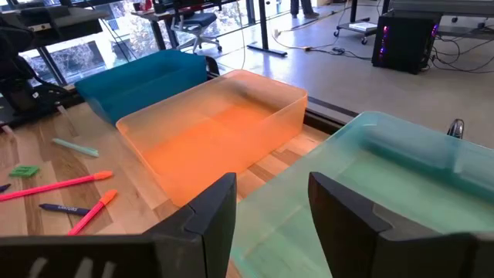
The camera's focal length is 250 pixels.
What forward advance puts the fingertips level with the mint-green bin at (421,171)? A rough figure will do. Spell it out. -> eighteen centimetres
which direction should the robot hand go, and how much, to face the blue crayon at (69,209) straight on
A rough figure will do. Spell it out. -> left by twenty-six centimetres, down by fifteen centimetres
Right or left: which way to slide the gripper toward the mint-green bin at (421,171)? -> right
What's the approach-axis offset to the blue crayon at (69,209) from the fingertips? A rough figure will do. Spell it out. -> nineteen centimetres
